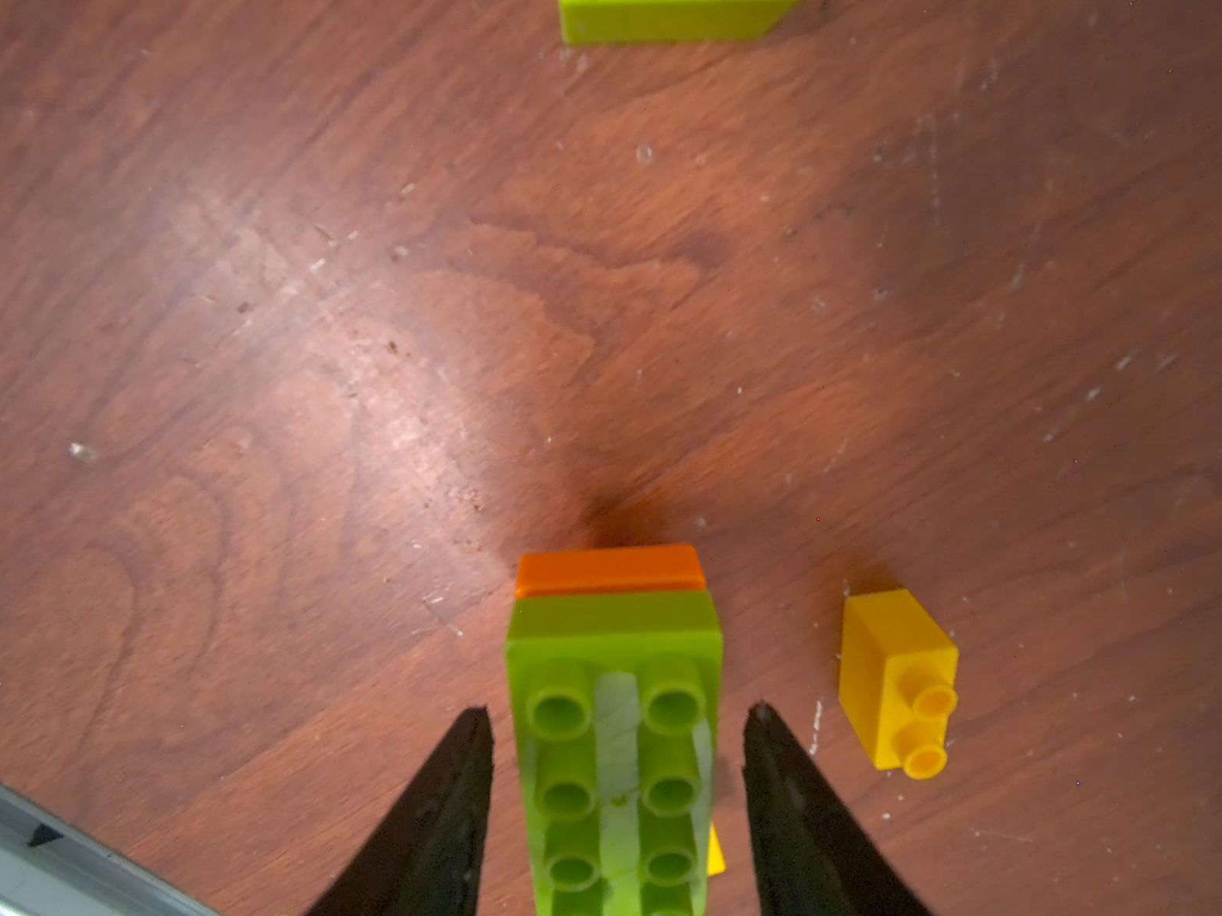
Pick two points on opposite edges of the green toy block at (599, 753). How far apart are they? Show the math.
True size ≈ 3.1 cm
Edges: (518, 753), (713, 753)
Size in pixels = 713 − 518 = 195 px
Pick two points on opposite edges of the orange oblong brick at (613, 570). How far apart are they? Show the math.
True size ≈ 3.2 cm
Edges: (517, 575), (701, 567)
Size in pixels = √((701 − 517)² + (575 − 567)²) = 184 px
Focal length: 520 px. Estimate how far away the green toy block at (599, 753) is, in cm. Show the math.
Distance = focal length × true size / size in pixels = 520 × 3.1 / 195 = 8.3 cm
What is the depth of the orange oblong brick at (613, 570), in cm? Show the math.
Distance = focal length × true size / size in pixels = 520 × 3.2 / 184 = 9.0 cm
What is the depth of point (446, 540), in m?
0.113
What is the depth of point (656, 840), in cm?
8.6
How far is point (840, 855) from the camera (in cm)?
6.2
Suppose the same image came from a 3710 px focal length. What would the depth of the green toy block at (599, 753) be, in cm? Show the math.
Distance = focal length × true size / size in pixels = 3710 × 3.1 / 195 = 59.0 cm
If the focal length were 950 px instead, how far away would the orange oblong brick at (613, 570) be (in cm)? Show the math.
Distance = focal length × true size / size in pixels = 950 × 3.2 / 184 = 16.5 cm
